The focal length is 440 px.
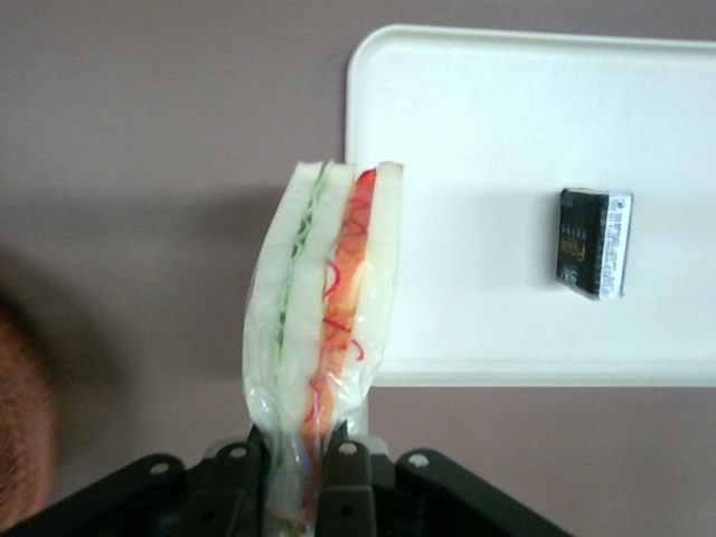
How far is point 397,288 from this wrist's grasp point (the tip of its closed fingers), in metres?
0.20

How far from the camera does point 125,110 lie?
311mm

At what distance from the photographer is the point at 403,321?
1.173ft

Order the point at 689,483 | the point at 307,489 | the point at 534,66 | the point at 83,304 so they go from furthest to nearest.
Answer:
the point at 689,483, the point at 83,304, the point at 534,66, the point at 307,489

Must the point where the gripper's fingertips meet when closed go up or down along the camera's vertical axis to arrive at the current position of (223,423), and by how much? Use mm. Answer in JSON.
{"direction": "down", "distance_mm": 76}

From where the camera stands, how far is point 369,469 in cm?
10.9

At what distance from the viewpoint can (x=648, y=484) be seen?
411 millimetres

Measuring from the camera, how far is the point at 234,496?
0.09m

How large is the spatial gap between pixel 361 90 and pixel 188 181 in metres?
0.15

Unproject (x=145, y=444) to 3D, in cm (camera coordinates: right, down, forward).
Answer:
(-18.5, 14.7, 37.1)

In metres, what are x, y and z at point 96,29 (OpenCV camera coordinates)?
(-0.182, -0.169, 0.298)

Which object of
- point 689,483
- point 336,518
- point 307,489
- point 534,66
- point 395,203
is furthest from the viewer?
point 689,483

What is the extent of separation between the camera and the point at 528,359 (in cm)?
37.3

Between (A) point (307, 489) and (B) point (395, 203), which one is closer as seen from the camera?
(A) point (307, 489)

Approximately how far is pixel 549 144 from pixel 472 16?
0.362 feet

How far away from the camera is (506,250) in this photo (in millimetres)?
350

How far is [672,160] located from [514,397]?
9.14 inches

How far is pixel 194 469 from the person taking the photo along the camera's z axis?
4.54 inches

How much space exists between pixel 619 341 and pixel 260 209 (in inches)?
12.74

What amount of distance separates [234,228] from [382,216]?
19.7 centimetres

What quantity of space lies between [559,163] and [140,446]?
1.375 feet

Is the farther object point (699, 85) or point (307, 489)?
point (699, 85)

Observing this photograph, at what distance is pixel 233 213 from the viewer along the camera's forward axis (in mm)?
332

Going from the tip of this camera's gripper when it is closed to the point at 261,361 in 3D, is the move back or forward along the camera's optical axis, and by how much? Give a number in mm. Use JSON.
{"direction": "back", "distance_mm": 32}

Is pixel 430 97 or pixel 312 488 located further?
pixel 430 97

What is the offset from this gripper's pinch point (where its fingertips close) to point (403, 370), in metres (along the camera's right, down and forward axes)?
(0.048, 0.029, 0.203)

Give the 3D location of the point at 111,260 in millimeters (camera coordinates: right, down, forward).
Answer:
(-193, -11, 334)
